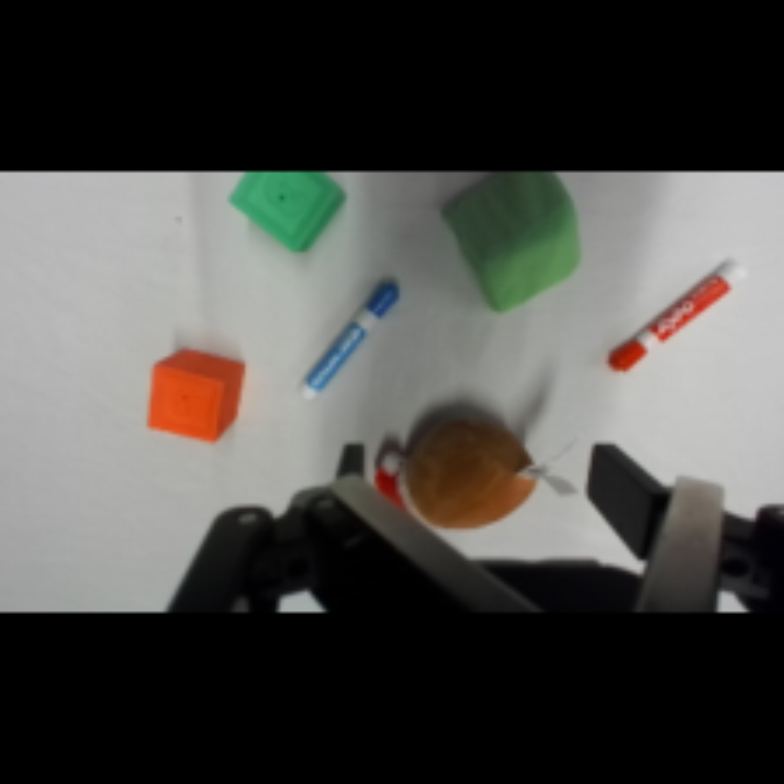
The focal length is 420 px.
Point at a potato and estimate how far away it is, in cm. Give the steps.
Position in the image: (467, 463)
Opposite edges: (409, 492), (525, 454)
Span in pixels = sqrt((525 - 409)^2 + (492 - 454)^2) = 122 px
Actual span ≈ 10.1 cm
Depth = focal length * actual span / span in pixels = 420 * 10.1 / 122 = 34.8 cm
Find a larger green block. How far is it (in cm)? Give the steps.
Position in the image: (509, 239)
Opposite edges: (468, 258), (571, 206)
Span in pixels = sqrt((571 - 468)^2 + (258 - 206)^2) = 115 px
Actual span ≈ 8.3 cm
Depth = focal length * actual span / span in pixels = 420 * 8.3 / 115 = 30.3 cm
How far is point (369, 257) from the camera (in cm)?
35.1
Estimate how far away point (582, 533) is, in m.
0.444
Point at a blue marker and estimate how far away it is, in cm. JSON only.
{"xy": [351, 337], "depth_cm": 35.5}
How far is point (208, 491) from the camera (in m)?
0.418
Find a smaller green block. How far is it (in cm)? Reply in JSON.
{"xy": [288, 208], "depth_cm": 29.6}
